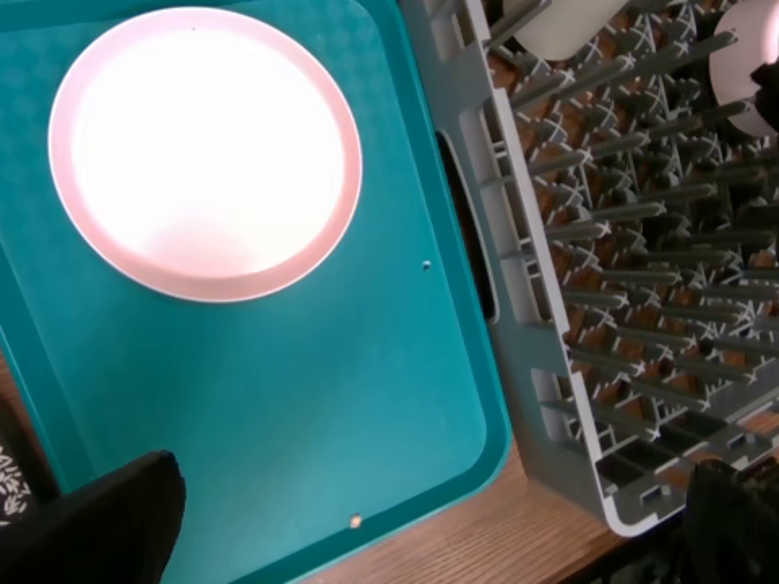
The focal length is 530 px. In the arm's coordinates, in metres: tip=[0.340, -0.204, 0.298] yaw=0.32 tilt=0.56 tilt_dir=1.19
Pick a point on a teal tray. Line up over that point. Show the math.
Teal tray: pixel (314, 391)
Going straight down, the gripper lands at: (276, 323)
Gap right in the picture ≈ 0.026 m
Gap up in the picture ≈ -0.051 m
Picture right, in the arm's axes = (cos(yaw), sin(yaw)) = (cos(0.32), sin(0.32)) = (0.949, 0.315)
Picture up, in the arm's axes = (-sin(yaw), cos(yaw)) = (-0.315, 0.949)
Move = gap right × picture right + gap up × picture up = 0.026 × (0.949, 0.315) + (-0.051) × (-0.315, 0.949) = (0.041, -0.040) m
Target = tip + move = (0.340, -0.204) + (0.041, -0.040) = (0.381, -0.244) m
Distance to move = √(0.041² + (-0.040)²) = 0.057 m
Lined up before moving (within 0.02 m)? 0.057 ≥ 0.02, so no
